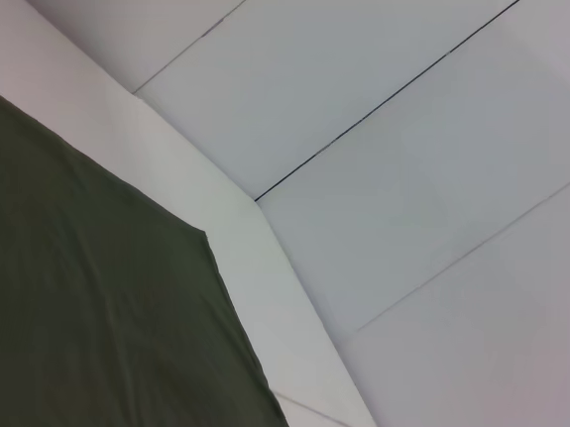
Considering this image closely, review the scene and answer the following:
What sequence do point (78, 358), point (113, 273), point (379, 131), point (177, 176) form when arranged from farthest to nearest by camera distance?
point (379, 131) → point (177, 176) → point (113, 273) → point (78, 358)

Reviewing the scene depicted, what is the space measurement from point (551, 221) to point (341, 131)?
449mm

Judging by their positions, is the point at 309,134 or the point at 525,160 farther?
the point at 309,134

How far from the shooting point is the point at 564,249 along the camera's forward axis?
0.948 m

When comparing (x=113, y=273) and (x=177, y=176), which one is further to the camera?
(x=177, y=176)

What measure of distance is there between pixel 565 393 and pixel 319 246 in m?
0.496

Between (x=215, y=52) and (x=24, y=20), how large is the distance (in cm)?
32.7

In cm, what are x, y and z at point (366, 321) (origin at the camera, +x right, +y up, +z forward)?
(14.4, -19.2, 107.0)

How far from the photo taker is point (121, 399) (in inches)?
16.75

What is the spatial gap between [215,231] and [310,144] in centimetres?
42.0

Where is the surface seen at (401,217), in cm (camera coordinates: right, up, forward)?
(21.5, -0.7, 111.2)

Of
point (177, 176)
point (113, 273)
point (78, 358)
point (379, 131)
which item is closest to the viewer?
point (78, 358)

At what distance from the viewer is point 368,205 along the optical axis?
3.805 ft

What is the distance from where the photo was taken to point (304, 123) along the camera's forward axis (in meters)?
1.198

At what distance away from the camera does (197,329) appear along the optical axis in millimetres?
608

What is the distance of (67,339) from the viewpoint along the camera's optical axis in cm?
41.6

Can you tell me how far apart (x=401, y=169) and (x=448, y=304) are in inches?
11.05

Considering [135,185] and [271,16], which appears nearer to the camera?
[135,185]

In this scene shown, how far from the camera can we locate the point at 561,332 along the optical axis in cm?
90.2

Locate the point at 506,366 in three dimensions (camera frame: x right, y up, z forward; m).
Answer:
(0.335, -0.232, 0.923)

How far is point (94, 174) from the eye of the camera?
0.627m

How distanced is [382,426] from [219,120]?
23.70 inches

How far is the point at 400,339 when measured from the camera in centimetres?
102.5
